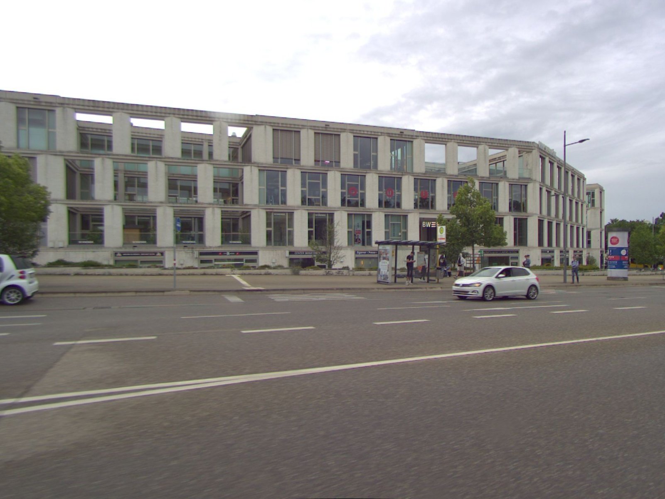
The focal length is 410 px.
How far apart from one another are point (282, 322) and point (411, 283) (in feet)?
46.1

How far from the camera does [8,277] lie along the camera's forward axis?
13.1 m

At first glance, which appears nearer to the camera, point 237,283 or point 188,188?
point 237,283

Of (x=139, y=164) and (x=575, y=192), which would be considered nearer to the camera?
(x=139, y=164)

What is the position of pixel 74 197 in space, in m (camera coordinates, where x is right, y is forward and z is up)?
(-22.15, 36.16, 4.32)

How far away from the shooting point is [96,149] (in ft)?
142

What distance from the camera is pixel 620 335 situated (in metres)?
7.40

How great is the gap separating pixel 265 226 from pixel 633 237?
50039mm

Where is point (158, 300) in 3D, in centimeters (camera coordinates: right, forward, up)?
(-614, 1474, -173)

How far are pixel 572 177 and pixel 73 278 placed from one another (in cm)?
6999

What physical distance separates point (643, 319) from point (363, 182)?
3545 centimetres

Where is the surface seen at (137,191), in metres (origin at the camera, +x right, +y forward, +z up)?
(-20.95, 45.03, 6.02)

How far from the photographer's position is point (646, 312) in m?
10.9

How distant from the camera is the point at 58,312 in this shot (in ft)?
37.6

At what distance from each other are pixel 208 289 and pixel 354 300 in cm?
640

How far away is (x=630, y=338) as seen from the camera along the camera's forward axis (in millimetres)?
7212

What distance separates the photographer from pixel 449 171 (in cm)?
4631

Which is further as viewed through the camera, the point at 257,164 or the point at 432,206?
the point at 432,206

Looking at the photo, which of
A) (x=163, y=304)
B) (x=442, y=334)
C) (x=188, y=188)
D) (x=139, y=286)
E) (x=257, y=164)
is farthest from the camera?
(x=188, y=188)

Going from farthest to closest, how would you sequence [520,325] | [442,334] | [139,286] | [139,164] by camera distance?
1. [139,164]
2. [139,286]
3. [520,325]
4. [442,334]

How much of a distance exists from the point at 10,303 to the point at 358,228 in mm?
33516

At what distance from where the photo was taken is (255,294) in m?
17.1

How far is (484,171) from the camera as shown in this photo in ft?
156
